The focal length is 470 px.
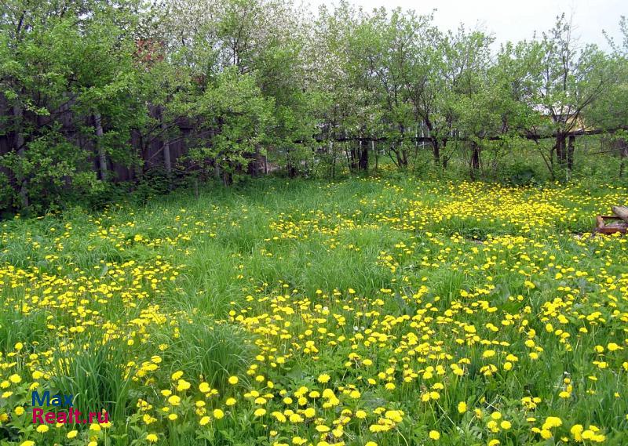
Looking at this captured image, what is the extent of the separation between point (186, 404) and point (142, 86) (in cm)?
666

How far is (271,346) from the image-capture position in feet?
10.4

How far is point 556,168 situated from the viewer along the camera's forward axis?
1058 centimetres

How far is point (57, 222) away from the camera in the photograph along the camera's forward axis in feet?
21.5

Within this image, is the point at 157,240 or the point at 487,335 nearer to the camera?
the point at 487,335

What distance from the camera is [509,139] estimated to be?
33.9 ft

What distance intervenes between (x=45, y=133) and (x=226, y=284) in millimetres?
4781

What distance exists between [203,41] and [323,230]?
4938 mm

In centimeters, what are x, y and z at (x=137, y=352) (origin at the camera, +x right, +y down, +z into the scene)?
(-113, 83, 301)

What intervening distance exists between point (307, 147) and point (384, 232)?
198 inches

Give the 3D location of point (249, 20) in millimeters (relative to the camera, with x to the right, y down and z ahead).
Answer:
(-1315, -4113, 9484)

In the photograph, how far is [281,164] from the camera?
10.6 m

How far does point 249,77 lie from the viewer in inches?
340

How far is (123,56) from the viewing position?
24.5 feet

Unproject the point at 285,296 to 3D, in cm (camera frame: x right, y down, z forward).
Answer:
(-25, 64, 404)

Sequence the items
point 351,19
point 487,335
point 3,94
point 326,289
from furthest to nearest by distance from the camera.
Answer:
point 351,19
point 3,94
point 326,289
point 487,335

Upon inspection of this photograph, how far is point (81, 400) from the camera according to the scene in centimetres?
237

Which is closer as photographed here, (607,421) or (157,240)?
(607,421)

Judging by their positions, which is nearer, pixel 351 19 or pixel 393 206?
pixel 393 206

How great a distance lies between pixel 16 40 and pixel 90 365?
606cm

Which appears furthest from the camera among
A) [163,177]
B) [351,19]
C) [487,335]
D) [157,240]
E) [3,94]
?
[351,19]

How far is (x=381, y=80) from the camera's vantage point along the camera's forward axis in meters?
11.9

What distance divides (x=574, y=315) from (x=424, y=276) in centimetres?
130
